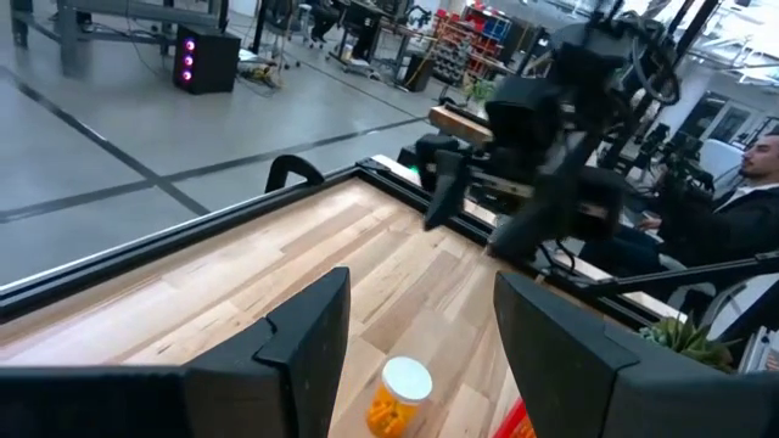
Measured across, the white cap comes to four centimetres.
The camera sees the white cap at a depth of thirty-five centimetres.
